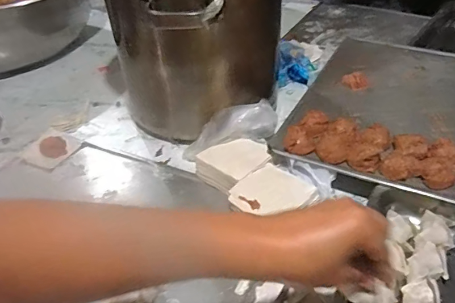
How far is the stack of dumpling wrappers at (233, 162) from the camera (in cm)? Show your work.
Endpoints: (209, 184), (263, 143)
Physical size ≈ 10.0 cm
Apparent size = sqrt((263 - 209)^2 + (184 - 143)^2) = 68 px
Focal length ≈ 420 px
Distance from the camera = focal length * physical size / apparent size = 420 * 10.0 / 68 = 61.8 cm
